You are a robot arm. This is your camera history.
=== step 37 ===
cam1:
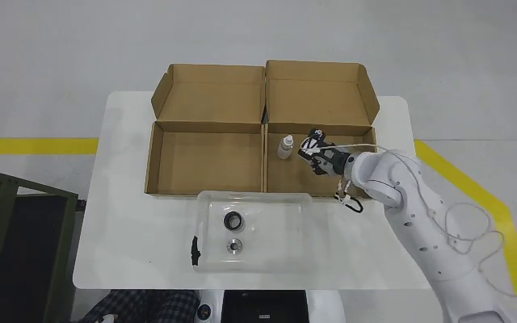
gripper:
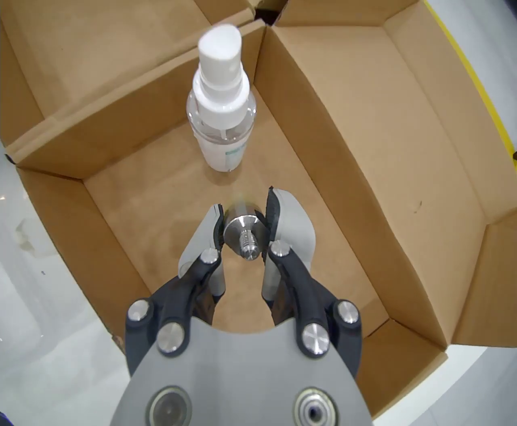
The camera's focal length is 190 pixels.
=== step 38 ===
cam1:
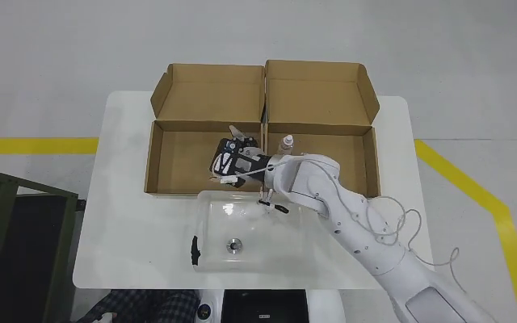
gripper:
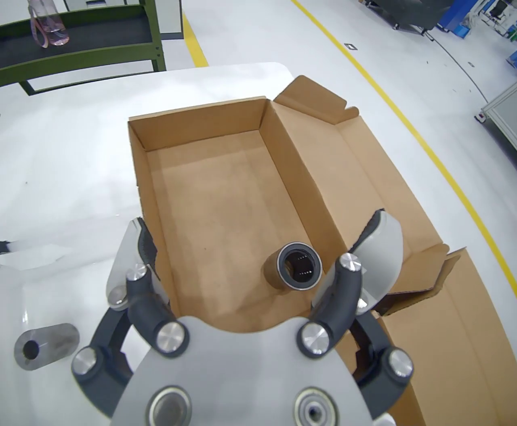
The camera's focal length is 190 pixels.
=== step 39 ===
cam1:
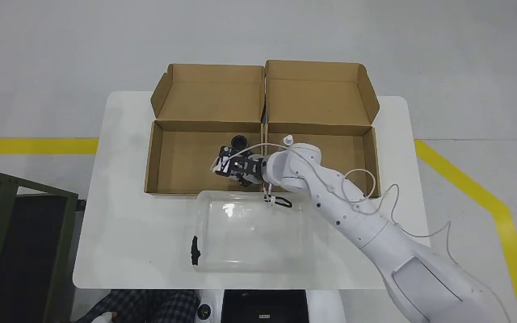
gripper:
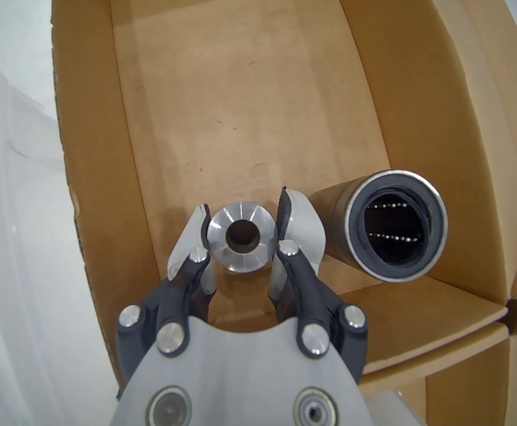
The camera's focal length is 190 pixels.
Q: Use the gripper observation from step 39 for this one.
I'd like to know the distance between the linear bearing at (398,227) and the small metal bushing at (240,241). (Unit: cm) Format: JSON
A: {"answer_cm": 9}
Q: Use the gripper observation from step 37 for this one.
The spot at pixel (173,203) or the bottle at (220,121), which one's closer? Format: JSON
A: {"answer": "bottle at (220,121)"}
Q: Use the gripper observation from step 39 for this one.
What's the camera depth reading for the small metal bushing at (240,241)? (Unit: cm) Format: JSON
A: {"answer_cm": 11}
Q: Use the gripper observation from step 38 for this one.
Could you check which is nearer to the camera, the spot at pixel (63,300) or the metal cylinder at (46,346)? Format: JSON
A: {"answer": "metal cylinder at (46,346)"}
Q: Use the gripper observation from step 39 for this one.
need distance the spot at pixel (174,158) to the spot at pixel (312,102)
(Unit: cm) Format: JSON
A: {"answer_cm": 12}
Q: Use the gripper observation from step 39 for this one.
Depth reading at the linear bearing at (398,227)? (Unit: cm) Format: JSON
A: {"answer_cm": 10}
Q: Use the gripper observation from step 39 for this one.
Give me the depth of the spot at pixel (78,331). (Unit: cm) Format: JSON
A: {"answer_cm": 15}
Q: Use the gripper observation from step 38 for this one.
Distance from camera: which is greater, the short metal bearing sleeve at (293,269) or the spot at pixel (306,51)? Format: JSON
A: {"answer": "spot at pixel (306,51)"}
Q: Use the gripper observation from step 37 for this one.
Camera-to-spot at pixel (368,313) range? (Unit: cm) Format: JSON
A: {"answer_cm": 22}
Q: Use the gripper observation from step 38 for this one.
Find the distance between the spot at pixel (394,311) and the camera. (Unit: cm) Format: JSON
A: {"answer_cm": 20}
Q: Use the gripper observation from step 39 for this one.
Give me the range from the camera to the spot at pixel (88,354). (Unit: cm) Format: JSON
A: {"answer_cm": 15}
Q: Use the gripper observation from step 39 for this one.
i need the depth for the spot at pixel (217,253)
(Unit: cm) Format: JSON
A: {"answer_cm": 10}
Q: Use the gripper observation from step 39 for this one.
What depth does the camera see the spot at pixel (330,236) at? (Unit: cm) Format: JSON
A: {"answer_cm": 10}
